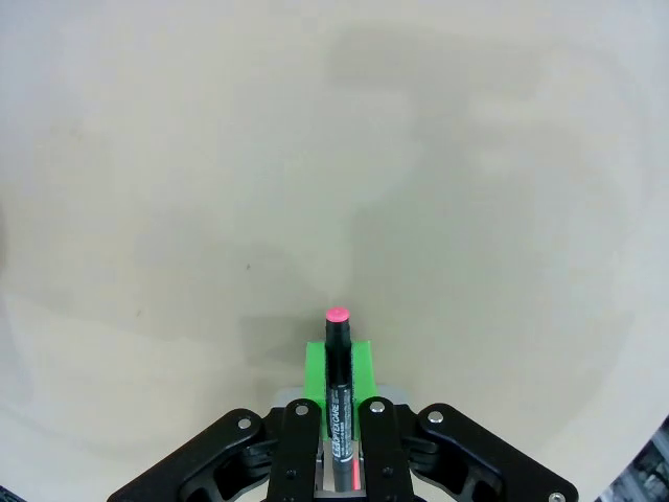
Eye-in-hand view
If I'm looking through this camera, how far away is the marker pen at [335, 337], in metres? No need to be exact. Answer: 0.13 metres
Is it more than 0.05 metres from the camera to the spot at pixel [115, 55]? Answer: yes
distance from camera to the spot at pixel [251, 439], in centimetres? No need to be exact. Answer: 10 centimetres
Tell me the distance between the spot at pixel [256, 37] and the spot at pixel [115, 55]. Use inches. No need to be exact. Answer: 2 inches
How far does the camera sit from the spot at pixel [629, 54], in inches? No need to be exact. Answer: 4 inches
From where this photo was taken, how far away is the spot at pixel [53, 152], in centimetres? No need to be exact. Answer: 13 centimetres
